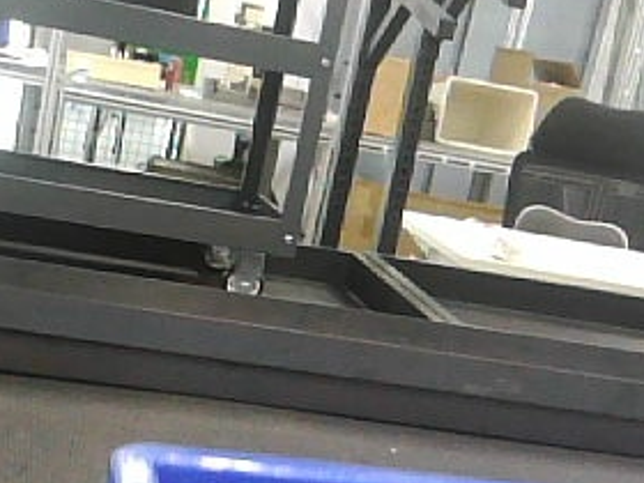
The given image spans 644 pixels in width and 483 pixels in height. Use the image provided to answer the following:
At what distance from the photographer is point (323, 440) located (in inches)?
40.87

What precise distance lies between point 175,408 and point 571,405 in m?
0.431

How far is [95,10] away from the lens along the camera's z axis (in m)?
1.788

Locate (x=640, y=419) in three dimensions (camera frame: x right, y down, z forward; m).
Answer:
(0.331, 0.188, 1.241)

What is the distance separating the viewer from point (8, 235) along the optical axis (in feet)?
6.117

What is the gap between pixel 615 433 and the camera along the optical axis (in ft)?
4.051

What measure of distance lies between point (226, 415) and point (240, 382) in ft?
0.214

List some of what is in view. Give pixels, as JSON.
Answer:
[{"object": "rack", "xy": [127, 40]}]

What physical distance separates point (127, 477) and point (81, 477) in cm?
40.0

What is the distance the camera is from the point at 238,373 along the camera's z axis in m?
1.106

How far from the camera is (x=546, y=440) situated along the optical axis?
1215mm

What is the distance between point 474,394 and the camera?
1174 millimetres

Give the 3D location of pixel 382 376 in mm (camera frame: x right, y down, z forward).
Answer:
(60, 134, 1140)

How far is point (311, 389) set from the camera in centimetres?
113.0
